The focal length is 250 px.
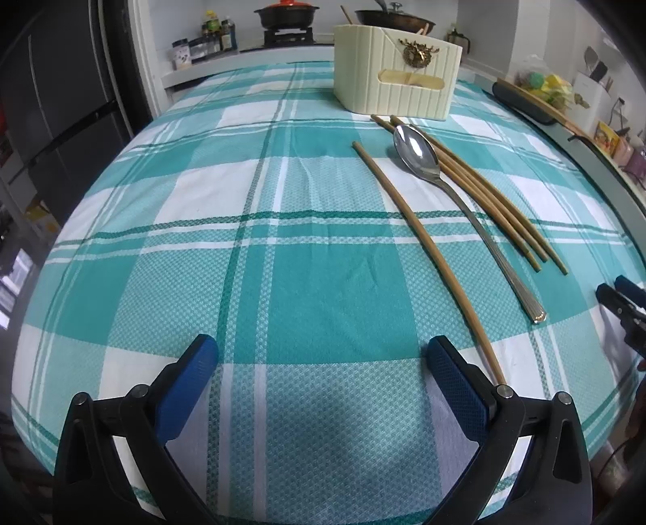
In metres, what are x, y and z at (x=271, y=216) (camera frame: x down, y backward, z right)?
(-0.033, -0.158, -0.032)

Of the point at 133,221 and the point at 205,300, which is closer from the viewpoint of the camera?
the point at 205,300

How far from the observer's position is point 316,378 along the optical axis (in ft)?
0.326

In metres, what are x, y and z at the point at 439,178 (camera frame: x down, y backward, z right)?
(-0.074, -0.183, 0.099)

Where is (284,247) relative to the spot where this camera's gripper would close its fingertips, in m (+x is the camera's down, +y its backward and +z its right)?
(-0.046, -0.012, -0.021)

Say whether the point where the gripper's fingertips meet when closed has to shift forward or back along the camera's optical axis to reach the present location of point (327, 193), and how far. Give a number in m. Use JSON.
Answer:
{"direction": "forward", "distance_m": 0.042}

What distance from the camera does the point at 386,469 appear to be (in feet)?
0.242

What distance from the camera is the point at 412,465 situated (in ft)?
0.241

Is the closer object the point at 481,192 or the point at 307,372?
the point at 307,372

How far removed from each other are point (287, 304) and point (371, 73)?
0.277 m

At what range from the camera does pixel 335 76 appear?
0.956ft

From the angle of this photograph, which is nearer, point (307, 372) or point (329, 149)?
point (307, 372)

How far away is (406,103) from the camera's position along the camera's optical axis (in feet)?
0.849

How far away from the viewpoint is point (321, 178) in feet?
0.600

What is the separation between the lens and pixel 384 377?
9.9cm

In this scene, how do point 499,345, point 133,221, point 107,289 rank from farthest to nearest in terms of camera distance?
point 133,221, point 107,289, point 499,345

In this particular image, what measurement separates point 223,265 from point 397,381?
110 mm

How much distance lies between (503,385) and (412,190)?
0.151 metres

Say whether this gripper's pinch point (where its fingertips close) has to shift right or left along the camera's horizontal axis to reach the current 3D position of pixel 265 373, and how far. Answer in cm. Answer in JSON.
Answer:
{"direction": "left", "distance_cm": 2.4}

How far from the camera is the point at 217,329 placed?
0.369 ft

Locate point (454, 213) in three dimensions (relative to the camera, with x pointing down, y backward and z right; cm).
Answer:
(-3.9, -16.0, 9.6)

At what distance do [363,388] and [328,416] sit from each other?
0.019 metres

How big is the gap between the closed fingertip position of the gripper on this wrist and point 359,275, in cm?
3.7

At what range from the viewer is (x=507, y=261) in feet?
0.444

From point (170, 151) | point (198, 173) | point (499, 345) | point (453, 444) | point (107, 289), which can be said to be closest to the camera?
point (453, 444)

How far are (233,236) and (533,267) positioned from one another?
0.211 m

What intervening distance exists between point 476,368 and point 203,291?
0.441ft
